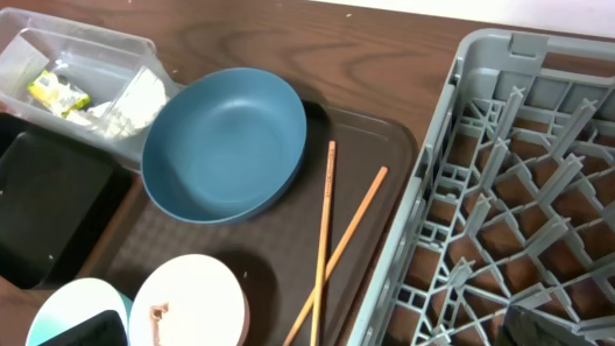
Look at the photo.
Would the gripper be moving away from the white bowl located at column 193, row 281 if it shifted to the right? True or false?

true

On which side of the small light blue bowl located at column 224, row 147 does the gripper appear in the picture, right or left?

right

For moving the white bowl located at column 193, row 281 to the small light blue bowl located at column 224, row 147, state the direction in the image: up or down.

up

